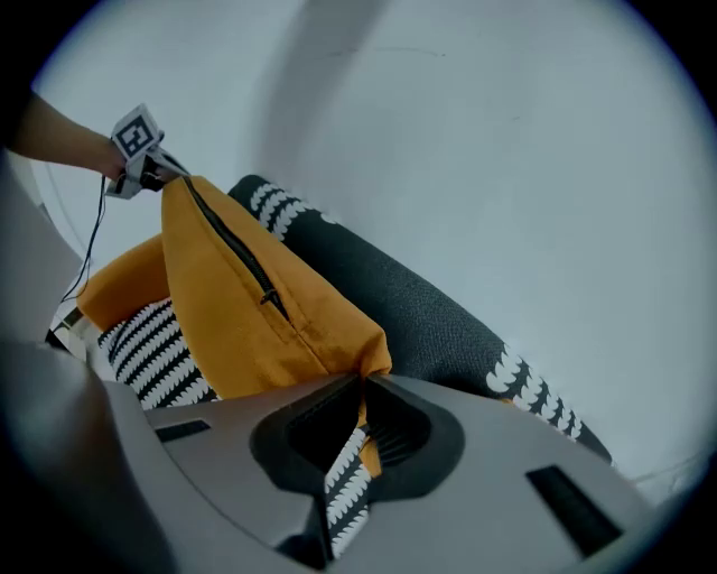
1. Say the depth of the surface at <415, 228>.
Approximately 21.9 cm
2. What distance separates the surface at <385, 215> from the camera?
Approximately 23.4 cm
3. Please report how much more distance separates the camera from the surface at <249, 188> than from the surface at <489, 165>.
Approximately 22.9 cm
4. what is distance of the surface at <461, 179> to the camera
Approximately 15.4 cm
